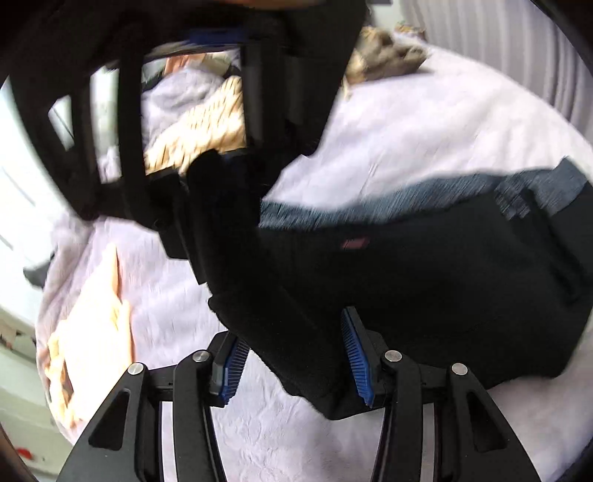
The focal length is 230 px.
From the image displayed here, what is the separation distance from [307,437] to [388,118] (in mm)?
375

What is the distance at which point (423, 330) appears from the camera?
4.83 inches

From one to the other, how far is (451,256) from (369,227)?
0.070 meters

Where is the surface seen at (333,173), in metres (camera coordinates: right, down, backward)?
(0.042, -0.084, -0.245)

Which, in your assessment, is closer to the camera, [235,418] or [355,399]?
[355,399]

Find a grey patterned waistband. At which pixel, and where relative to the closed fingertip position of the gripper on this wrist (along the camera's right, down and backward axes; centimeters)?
(408,193), offset (9.7, -8.3, -4.7)

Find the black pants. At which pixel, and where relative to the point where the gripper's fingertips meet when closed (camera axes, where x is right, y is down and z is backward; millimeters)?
[426, 282], offset (89, -12, -6)

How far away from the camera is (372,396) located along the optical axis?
0.060 m

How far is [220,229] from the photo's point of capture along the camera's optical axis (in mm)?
77

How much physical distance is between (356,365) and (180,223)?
0.278 ft

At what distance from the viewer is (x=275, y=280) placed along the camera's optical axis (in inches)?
3.69

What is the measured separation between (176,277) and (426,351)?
26.3 centimetres

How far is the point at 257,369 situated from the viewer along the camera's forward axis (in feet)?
0.555

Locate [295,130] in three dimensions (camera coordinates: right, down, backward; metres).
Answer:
(0.000, -0.044, -0.077)

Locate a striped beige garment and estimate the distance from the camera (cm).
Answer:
[208, 126], 40.1 cm

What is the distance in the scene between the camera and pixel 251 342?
0.279 feet

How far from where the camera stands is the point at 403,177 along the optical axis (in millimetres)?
210

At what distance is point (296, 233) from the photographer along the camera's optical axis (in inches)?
7.28

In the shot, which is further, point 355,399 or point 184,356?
point 184,356

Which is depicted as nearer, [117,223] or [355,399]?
[355,399]
